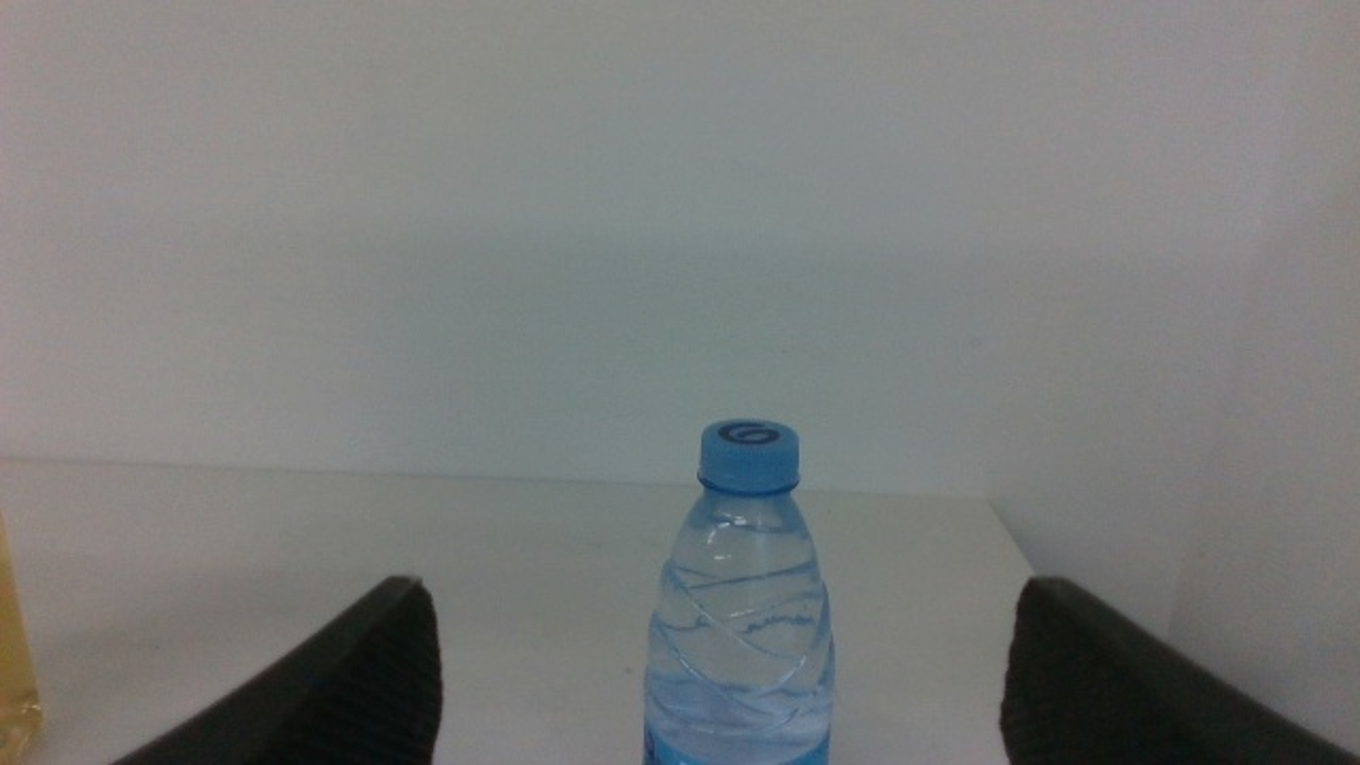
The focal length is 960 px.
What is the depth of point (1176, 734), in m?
0.083
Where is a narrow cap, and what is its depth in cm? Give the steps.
Location: (749, 447)
Edges: (702, 456), (797, 456)
Span in pixels = 797 - 702 = 95 px
True span ≈ 3.0 cm
Depth = focal length · true span / span in pixels = 960 · 3.0 / 95 = 30.3 cm
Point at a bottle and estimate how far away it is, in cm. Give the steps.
Location: (738, 681)
Edges: (659, 592), (825, 592)
Span in pixels = 825 - 659 = 166 px
True span ≈ 5.5 cm
Depth = focal length · true span / span in pixels = 960 · 5.5 / 166 = 31.8 cm
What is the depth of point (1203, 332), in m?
0.607
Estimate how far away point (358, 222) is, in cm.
60.7
